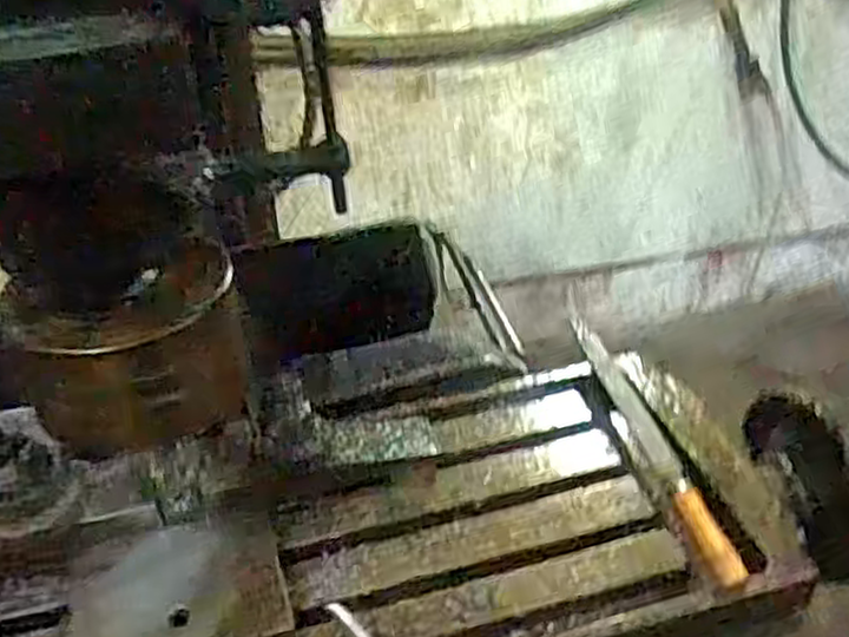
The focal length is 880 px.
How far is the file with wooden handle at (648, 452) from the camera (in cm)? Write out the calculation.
Edge pixels: (569, 320), (733, 588)
Actual size ~ 23.6 cm
Apparent size = sqrt((733 - 569)**2 + (588 - 320)**2) = 314 px
Depth = focal length * actual size / apparent size = 880 * 23.6 / 314 = 66.1 cm
